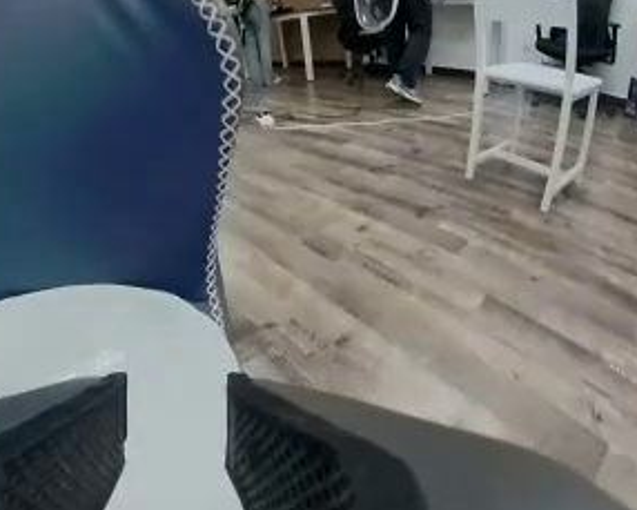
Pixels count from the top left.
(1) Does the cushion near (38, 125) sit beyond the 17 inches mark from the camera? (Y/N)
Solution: N
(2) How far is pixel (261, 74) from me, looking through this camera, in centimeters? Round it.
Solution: Roughly 332 centimeters from the viewpoint.
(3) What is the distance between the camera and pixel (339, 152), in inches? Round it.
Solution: I'd say 65 inches.
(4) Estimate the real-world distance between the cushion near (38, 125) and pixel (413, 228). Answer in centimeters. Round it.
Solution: Close to 107 centimeters.
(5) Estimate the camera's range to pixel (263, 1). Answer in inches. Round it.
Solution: The depth is 111 inches.
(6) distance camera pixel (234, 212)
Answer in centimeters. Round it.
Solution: Maybe 121 centimeters.
